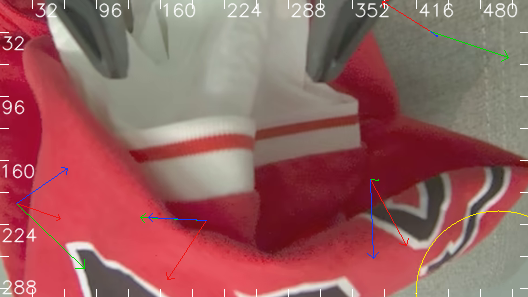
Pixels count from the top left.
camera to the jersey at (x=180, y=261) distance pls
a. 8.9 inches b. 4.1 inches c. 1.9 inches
b. 4.1 inches
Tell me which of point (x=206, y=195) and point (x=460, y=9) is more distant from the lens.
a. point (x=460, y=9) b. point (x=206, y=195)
a. point (x=460, y=9)
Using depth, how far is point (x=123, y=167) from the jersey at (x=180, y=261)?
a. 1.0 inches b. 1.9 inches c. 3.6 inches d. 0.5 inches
a. 1.0 inches
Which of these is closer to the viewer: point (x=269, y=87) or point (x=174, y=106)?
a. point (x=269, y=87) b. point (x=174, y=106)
b. point (x=174, y=106)
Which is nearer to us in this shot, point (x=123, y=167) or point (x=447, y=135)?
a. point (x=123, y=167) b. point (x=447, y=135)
a. point (x=123, y=167)
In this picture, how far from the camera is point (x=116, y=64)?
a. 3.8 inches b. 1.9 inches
a. 3.8 inches
